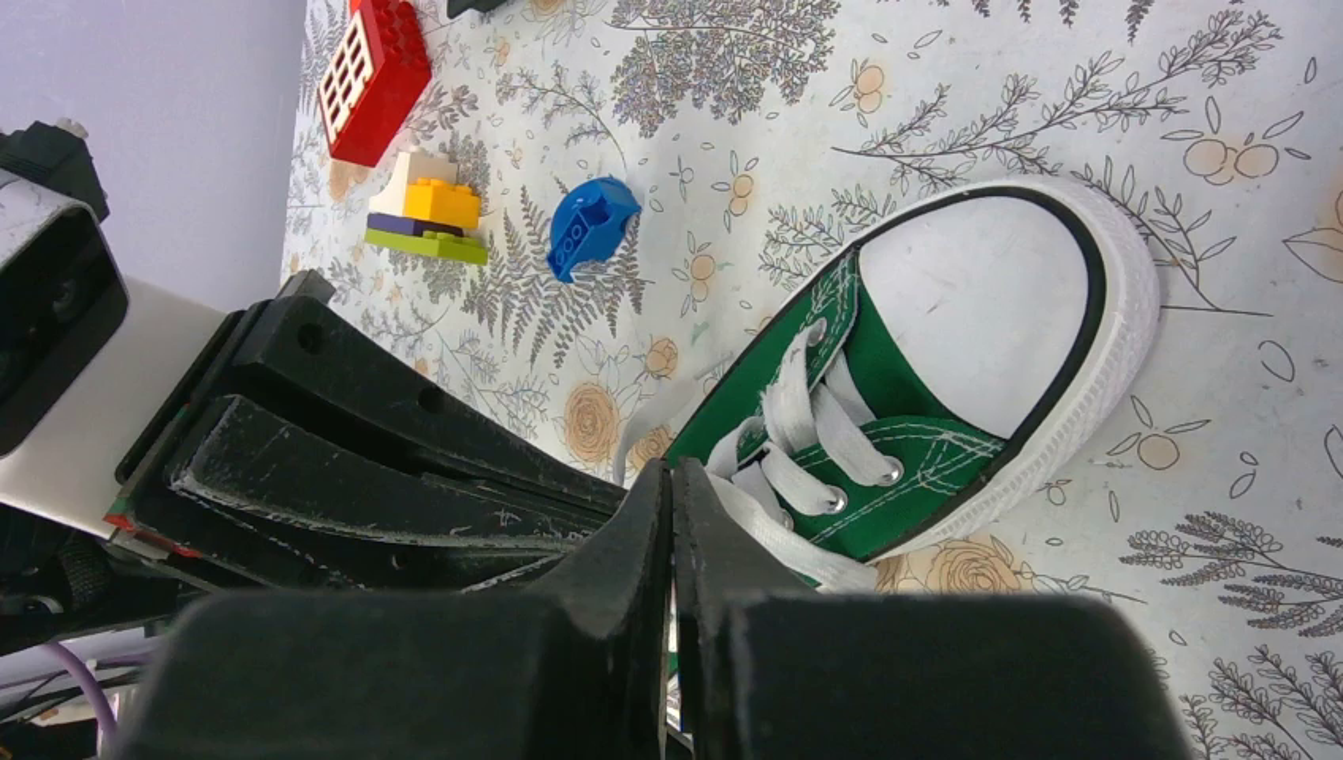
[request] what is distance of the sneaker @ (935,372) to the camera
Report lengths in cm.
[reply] I'd say 17.8cm.
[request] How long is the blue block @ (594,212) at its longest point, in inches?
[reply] I'd put the blue block @ (594,212) at 2.1in.
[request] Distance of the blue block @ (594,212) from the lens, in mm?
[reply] Maybe 314mm.
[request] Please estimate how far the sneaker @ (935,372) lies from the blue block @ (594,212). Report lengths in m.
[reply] roughly 0.188m
